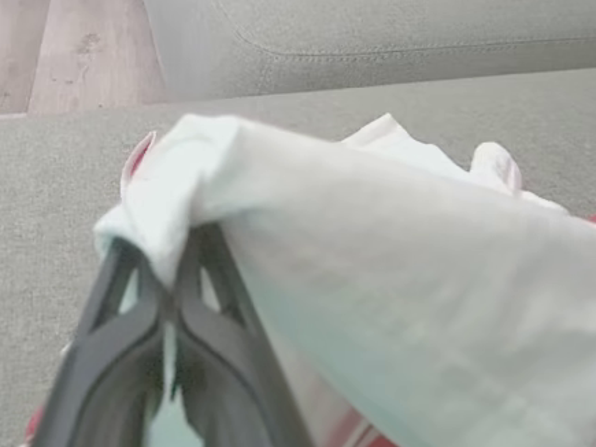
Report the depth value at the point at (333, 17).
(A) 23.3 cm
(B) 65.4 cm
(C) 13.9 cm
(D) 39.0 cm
B
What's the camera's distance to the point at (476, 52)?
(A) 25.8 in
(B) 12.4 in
A
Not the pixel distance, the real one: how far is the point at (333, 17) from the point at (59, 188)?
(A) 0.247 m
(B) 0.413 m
B
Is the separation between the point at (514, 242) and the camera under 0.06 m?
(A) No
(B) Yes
A
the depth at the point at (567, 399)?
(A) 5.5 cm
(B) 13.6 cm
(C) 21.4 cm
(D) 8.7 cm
B
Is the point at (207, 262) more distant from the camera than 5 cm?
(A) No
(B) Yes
B
